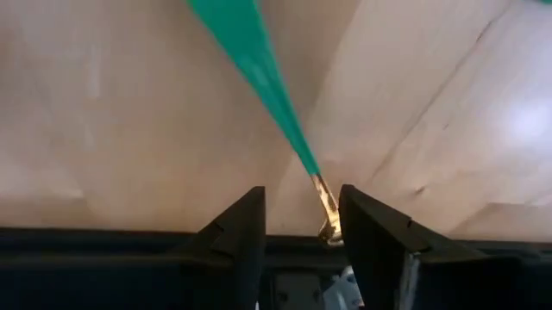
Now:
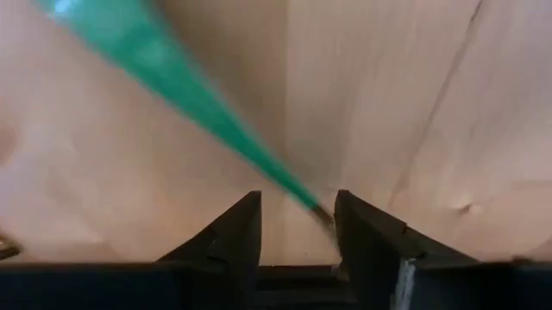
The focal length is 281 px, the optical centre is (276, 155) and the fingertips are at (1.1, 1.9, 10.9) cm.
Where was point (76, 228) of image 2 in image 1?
[58, 181]
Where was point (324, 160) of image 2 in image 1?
[334, 137]
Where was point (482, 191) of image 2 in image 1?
[436, 177]
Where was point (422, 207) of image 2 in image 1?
[391, 187]
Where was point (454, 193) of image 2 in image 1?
[416, 177]
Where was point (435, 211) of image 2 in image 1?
[399, 191]
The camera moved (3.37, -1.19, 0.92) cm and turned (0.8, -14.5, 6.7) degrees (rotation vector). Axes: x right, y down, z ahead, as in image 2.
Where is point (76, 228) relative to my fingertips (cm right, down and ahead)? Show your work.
Same point in image 1: (58, 181)
Lens distortion: small
Corrected for the turn = (58, 181) rotated by (-0.8, 14.5, -6.7) degrees = (158, 199)
Parallax in x = 158 - 76 = 82 px
Pixels from centre = 158 - 276 = -118 px
Depth = (focal length × move right - pixels from centre × move ahead) / parallax = (281 × 3.37 - (-118) × 0.92) / 82 = (946.97 - (-108.56)) / 82 = 1055.53 / 82 = 12.9 cm
Right of the camera = (x - centre x) × depth / focal length = (76 - 276) × 12.9 / 281 = -9.2 cm
Down from the camera = (y - centre y) × depth / focal length = (228 - 155) × 12.9 / 281 = 3.4 cm
From the fingertips = (right, down, depth) - fingertips = (-9.2, 3.4, 12.9) - (1.1, 1.9, 10.9) = (-10.3, 1.5, 2.0) cm
Between the fingers? no
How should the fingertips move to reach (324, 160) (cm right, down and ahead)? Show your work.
Same point in image 1: (334, 137)
Lens distortion: small
Corrected for the turn = (334, 137) rotated by (-0.8, 14.5, -6.7) degrees = (411, 128)
Parallax in x = 411 - 324 = 87 px
Pixels from centre = 411 - 276 = 135 px
Depth = (focal length × move right - pixels from centre × move ahead) / parallax = (281 × 3.37 - 135 × 0.92) / 87 = (946.97 - 124.2) / 87 = 822.77 / 87 = 9.5 cm
Right of the camera = (x - centre x) × depth / focal length = (324 - 276) × 9.5 / 281 = 1.6 cm
Down from the camera = (y - centre y) × depth / focal length = (160 - 155) × 9.5 / 281 = 0.2 cm
From the fingertips = (right, down, depth) - fingertips = (1.6, 0.2, 9.5) - (1.1, 1.9, 10.9) = (0.5, -1.7, -1.4) cm
Between the fingers? no
